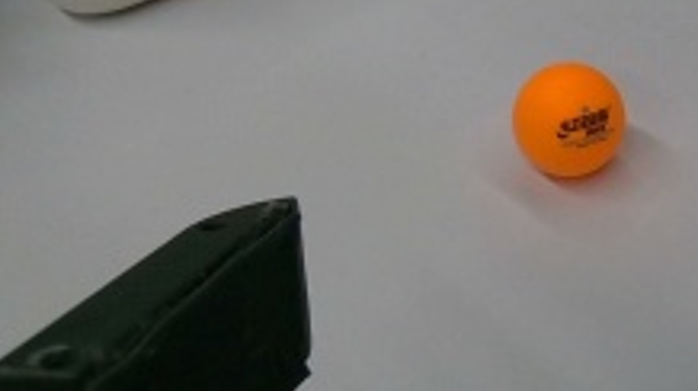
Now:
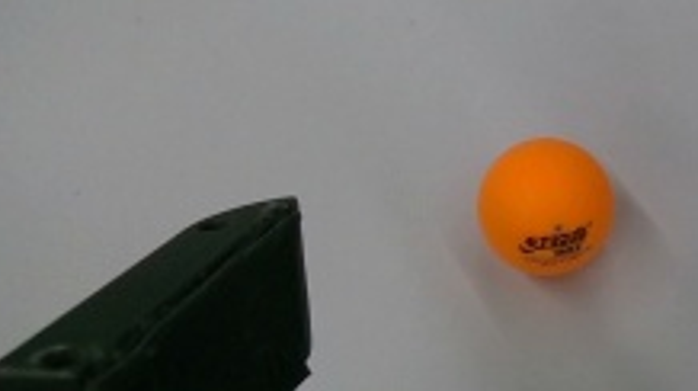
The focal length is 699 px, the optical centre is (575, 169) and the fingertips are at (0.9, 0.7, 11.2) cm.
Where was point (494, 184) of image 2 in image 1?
[528, 93]
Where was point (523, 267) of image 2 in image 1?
[551, 171]
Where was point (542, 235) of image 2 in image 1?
[573, 117]
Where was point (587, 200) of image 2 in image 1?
[607, 98]
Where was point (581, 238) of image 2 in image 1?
[605, 119]
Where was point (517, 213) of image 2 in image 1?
[549, 107]
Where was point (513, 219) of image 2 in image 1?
[546, 114]
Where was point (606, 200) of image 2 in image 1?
[621, 113]
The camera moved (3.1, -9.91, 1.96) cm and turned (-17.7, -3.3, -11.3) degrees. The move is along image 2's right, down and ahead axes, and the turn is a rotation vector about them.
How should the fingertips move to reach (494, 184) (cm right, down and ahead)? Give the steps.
Match in image 1: (528, 93)
Lens distortion: small
Corrected for the turn = (528, 93) rotated by (17.7, 3.3, 11.3) degrees = (606, -144)
Disparity in y = -144 - 184 = -328 px
Pixels from centre = -144 - 169 = -313 px
Depth = (focal length * move down - pixels from centre * move ahead) / disparity = (699 * (-9.91) - (-313) * 1.96) / (-328) = (-6927.09 - (-613.48)) / (-328) = -6313.61 / (-328) = 19.2 cm
Right of the camera = (x - centre x) * depth / focal length = (494 - 575) * 19.2 / 699 = -2.2 cm
Down from the camera = (y - centre y) * depth / focal length = (184 - 169) * 19.2 / 699 = 0.4 cm
From the fingertips = (right, down, depth) - fingertips = (-2.2, 0.4, 19.2) - (0.9, 0.7, 11.2) = (-3.1, -0.3, 8.0) cm
Between the fingers? no
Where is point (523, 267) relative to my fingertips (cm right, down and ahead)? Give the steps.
Match in image 1: (551, 171)
Lens distortion: small
Corrected for the turn = (551, 171) rotated by (17.7, 3.3, 11.3) degrees = (613, -51)
Disparity in y = -51 - 267 = -318 px
Pixels from centre = -51 - 169 = -220 px
Depth = (focal length * move down - pixels from centre * move ahead) / disparity = (699 * (-9.91) - (-220) * 1.96) / (-318) = (-6927.09 - (-431.2)) / (-318) = -6495.89 / (-318) = 20.4 cm
Right of the camera = (x - centre x) * depth / focal length = (523 - 575) * 20.4 / 699 = -1.5 cm
Down from the camera = (y - centre y) * depth / focal length = (267 - 169) * 20.4 / 699 = 2.9 cm
From the fingertips = (right, down, depth) - fingertips = (-1.5, 2.9, 20.4) - (0.9, 0.7, 11.2) = (-2.4, 2.2, 9.2) cm
Between the fingers? no
